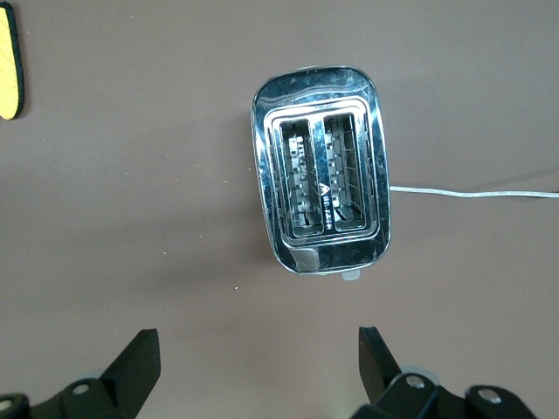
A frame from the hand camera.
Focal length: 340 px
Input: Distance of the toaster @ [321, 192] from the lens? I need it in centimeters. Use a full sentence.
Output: The toaster @ [321, 192] appears at a camera distance of 40.9 cm.
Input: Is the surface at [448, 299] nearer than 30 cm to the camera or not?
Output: no
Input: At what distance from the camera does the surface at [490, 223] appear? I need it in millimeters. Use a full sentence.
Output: The surface at [490, 223] sits 586 mm from the camera.
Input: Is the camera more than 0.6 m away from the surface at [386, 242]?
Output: no
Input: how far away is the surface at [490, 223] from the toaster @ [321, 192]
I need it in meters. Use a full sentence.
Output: distance from the toaster @ [321, 192] to the surface at [490, 223] is roughly 0.365 m
